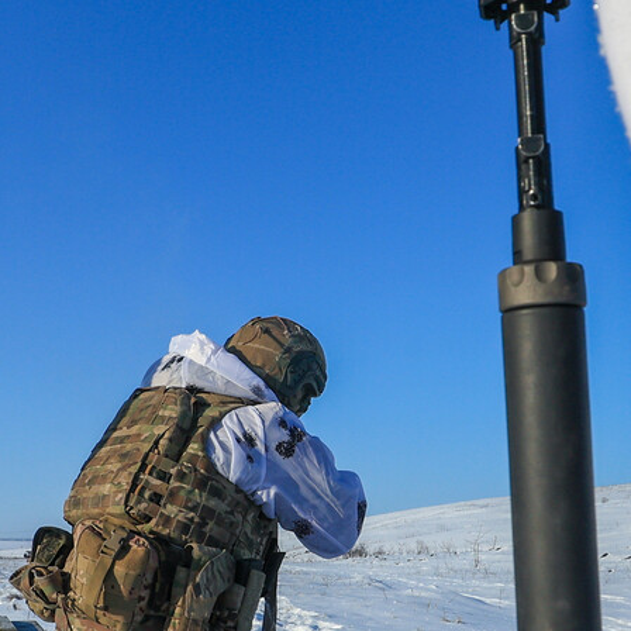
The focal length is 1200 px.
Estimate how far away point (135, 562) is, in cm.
261.0
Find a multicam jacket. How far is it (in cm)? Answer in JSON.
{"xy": [193, 511], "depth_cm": 270.4}
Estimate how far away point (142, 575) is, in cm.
260.3
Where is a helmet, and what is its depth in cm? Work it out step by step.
Pixel: (282, 358)
Edges: (245, 324), (319, 393)
Span in pixels = √((319 − 245)² + (393 − 324)²) = 101 px
Physical span ≈ 25.4 cm
Depth = focal length × physical span ÷ span in pixels = 1200 × 25.4 ÷ 101 = 301.8 cm
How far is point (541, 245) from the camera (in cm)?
116.9
